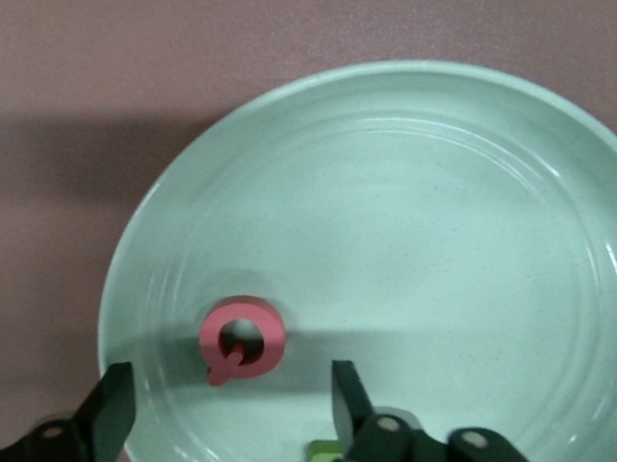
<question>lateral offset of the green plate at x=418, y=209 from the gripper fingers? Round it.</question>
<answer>7 cm to the right</answer>
